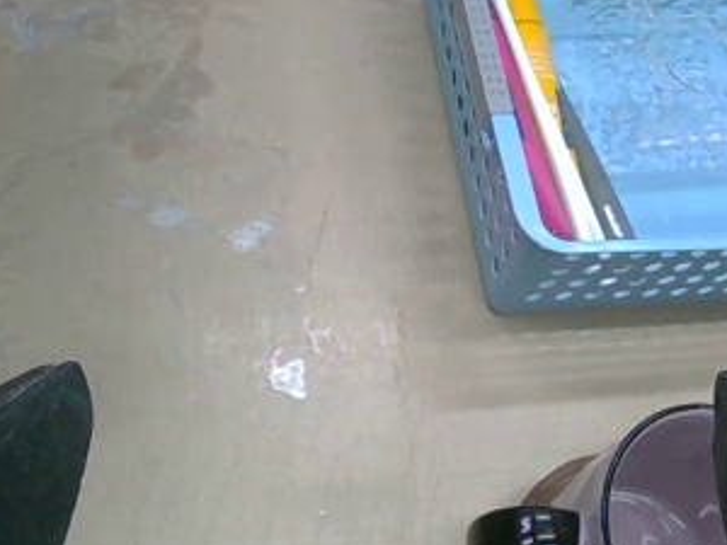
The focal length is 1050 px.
- estimated depth of the point at [626, 257]: 43.3 cm
- estimated depth of the point at [39, 284]: 44.8 cm
- depth at the point at [190, 66]: 51.0 cm
- distance from the point at [364, 521] to the point at [636, 534]: 10.9 cm
- 3D dist the point at [190, 66] to the point at [403, 483]: 22.3 cm
- camera depth of the point at [364, 521]: 43.4 cm
- the point at [636, 534] depth from viewpoint: 41.4 cm
